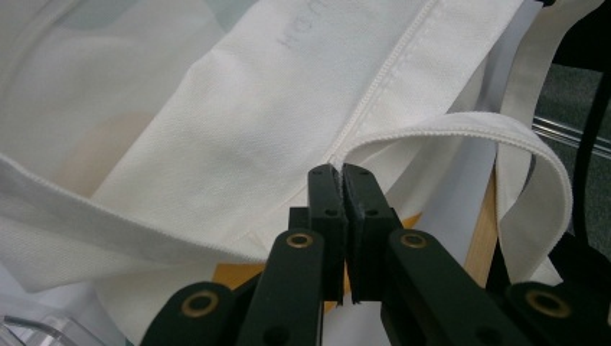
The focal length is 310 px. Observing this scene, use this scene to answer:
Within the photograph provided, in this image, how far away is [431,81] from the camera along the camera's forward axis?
0.501 feet

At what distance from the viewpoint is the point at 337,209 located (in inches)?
3.24

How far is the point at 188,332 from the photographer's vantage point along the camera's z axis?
0.05 m

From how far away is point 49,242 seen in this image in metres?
0.12

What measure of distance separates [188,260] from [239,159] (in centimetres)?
5.4

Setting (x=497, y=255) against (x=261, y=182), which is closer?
(x=261, y=182)

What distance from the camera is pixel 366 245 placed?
3.06 inches

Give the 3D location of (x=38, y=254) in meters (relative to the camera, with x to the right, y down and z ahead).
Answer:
(-0.104, 0.032, 0.121)

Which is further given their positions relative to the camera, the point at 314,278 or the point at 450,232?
the point at 450,232

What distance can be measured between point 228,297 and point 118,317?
14.2 centimetres

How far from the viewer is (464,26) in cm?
16.1

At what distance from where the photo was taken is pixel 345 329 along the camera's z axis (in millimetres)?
165

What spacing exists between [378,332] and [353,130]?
0.11 metres

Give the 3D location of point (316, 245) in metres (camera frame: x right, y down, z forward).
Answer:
(0.002, 0.016, 0.070)

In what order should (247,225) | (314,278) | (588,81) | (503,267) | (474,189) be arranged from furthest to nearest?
(588,81) > (474,189) > (503,267) > (247,225) > (314,278)

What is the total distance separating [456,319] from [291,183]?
0.352 feet

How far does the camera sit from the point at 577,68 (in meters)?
1.29

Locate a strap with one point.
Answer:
(505, 144)
